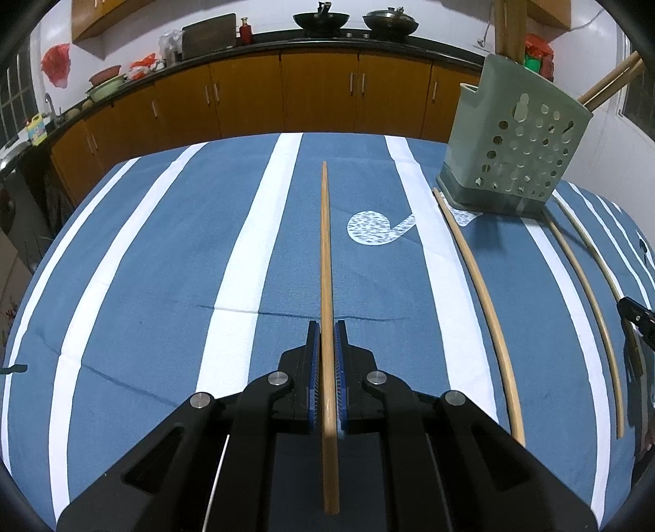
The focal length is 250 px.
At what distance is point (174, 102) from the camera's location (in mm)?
1020

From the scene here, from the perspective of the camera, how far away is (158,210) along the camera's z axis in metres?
0.20

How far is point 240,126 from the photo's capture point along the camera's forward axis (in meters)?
1.20

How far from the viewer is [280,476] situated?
0.08m

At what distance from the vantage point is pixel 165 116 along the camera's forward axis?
107.9 centimetres

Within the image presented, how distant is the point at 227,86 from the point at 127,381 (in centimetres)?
140.8

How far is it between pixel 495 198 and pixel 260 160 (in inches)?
9.49

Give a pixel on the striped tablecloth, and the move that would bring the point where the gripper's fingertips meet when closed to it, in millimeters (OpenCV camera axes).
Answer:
[163,266], offset (-119, -34, 27)

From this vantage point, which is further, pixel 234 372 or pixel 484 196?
pixel 484 196

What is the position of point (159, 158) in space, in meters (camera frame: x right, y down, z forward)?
(-0.235, -0.150, 0.275)

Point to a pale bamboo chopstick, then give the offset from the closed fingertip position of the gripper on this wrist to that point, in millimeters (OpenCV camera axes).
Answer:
[485,294], offset (104, -16, 11)

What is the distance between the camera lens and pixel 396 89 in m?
1.03

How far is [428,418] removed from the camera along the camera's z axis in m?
0.06

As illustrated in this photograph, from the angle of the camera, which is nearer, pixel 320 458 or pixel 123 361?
pixel 320 458

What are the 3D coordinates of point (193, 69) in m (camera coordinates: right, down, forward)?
(-0.707, -1.036, 0.888)

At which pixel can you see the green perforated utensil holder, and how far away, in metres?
(516, 143), 0.146 metres

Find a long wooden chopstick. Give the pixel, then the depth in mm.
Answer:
(326, 254), 162 mm

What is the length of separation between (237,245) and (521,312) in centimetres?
20.8

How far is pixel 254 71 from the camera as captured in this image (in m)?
0.95

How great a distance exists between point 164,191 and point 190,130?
1.36 m

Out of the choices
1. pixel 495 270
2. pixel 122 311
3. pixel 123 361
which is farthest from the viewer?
pixel 495 270
